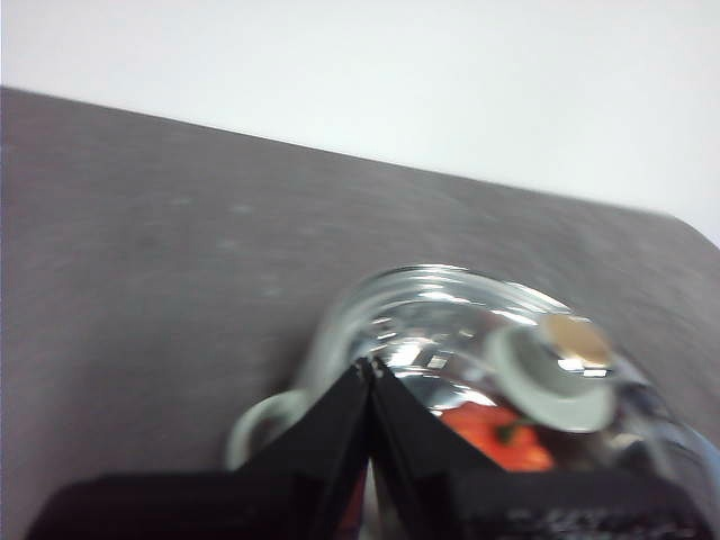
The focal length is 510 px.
Depth-wise, how much farther is the spot at pixel [225, 183] than the lid at [534, 377]? (Unit: centimeters) Answer in a sentence.
Answer:
Along the optical axis, the spot at pixel [225, 183] is offset behind the lid at [534, 377] by 36.8 cm.
Can you tell if the pumpkin at [496, 434] is closer to the camera than the spot at pixel [662, 101]?
Answer:
yes
Depth to the spot at pixel [107, 191], please. (Unit: centimeters) Answer in a sentence.
Answer:
The spot at pixel [107, 191] appears at a camera distance of 53.4 cm.
Find the difference in distance from the camera, the spot at pixel [657, 307] versus the spot at pixel [106, 406]. (Unit: centimeters) Answer in a sentence.
Answer:
Taking the spot at pixel [106, 406] as the reference, the spot at pixel [657, 307] is farther away by 38.7 cm.
What is the true 3D distance from the lid at [534, 377] to the spot at pixel [106, 406]? (Unit: centimeters) Answer in a sentence.
Answer:
In the real scene, the lid at [534, 377] and the spot at pixel [106, 406] are separated by 28.2 cm, point to point.
